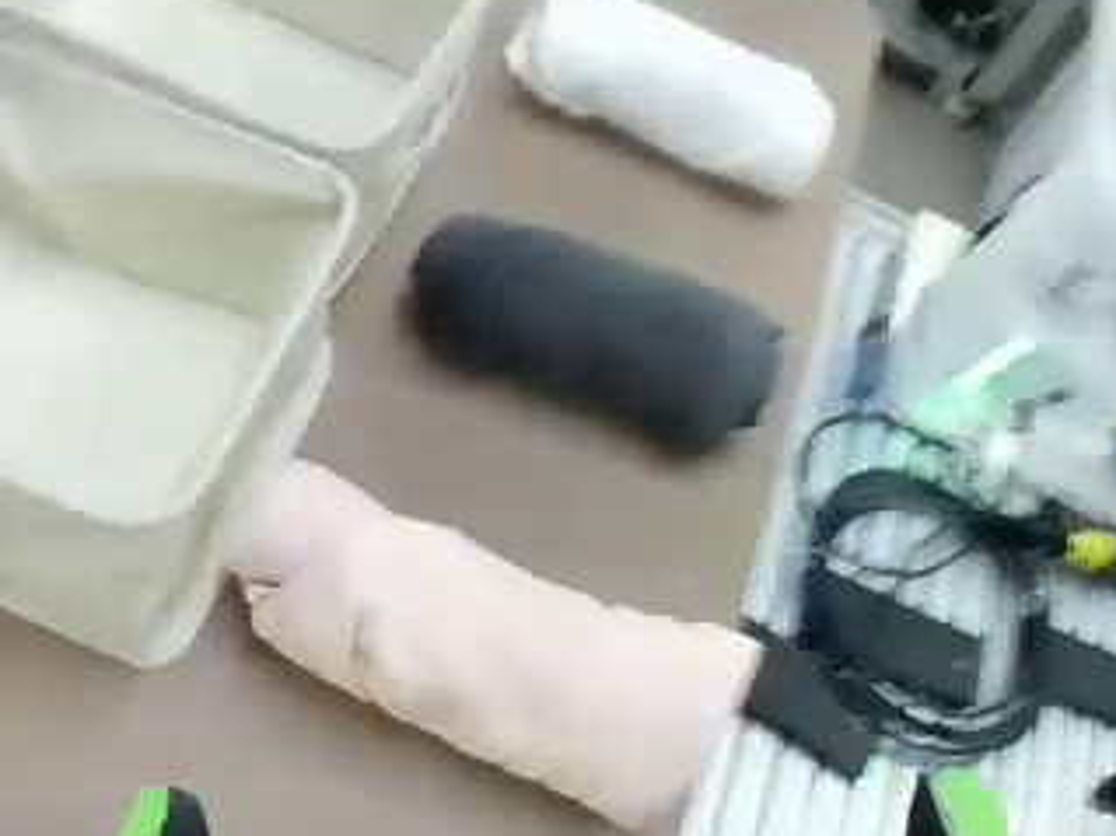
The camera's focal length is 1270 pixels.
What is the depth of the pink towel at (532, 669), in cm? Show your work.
Physical span ≈ 23.3 cm
Edge pixels: (237, 551), (711, 741)
Span in pixels = √((711 − 237)² + (741 − 551)²) = 511 px
Depth = focal length × physical span ÷ span in pixels = 1270 × 23.3 ÷ 511 = 57.9 cm
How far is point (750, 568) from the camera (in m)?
0.71
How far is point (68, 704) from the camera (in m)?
0.55
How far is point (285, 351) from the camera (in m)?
0.53
